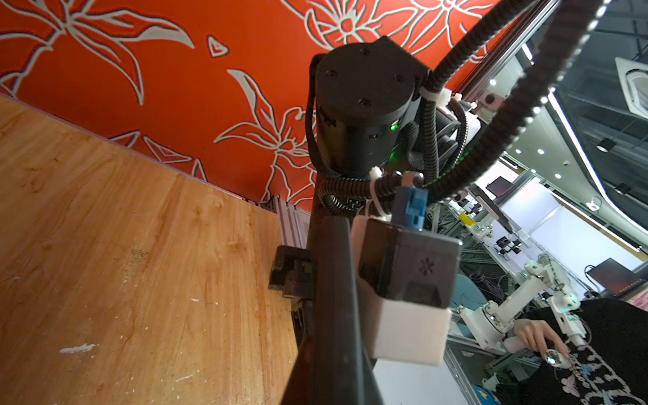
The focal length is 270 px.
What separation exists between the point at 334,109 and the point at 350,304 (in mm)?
106

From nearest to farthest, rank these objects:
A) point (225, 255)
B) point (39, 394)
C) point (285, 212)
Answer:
point (39, 394) < point (225, 255) < point (285, 212)

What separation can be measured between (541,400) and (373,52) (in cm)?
126.1

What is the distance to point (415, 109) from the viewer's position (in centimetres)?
18.8

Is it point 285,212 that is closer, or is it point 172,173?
point 172,173

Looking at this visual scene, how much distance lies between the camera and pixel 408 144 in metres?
0.21

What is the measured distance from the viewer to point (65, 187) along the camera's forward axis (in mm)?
411

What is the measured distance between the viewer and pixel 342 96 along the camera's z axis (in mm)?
149

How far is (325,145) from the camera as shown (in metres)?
0.17

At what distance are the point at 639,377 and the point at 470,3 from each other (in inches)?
40.87

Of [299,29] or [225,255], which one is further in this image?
[299,29]

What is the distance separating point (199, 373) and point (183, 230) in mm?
236

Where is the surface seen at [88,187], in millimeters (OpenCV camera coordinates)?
(-382, -23, 435)

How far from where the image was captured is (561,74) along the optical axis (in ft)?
0.25

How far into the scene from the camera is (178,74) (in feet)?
1.85

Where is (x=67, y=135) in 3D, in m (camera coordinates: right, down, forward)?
(-0.461, -0.114, 0.480)

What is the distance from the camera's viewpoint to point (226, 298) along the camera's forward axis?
1.485 ft

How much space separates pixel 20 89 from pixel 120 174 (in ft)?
0.86

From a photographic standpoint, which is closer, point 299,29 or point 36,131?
point 36,131

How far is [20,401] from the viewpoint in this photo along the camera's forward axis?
247 millimetres

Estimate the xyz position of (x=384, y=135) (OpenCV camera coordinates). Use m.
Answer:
(0.036, -0.038, 0.159)

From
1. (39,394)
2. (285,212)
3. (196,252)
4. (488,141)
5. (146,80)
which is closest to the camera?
(488,141)

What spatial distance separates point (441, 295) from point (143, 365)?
0.37m
